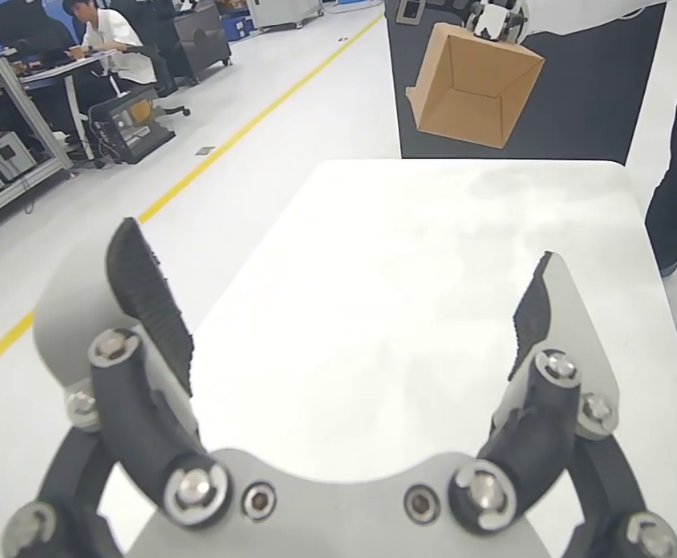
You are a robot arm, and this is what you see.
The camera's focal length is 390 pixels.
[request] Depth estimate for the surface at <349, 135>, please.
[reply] 2.409 metres
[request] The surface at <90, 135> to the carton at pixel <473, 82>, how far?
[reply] 3.216 metres
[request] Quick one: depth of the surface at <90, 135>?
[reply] 2.688 metres
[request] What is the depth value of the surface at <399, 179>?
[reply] 0.747 metres
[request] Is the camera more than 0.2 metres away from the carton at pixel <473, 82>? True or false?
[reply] true
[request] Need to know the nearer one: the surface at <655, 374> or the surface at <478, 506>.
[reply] the surface at <478, 506>
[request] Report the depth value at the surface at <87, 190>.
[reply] 2.567 metres
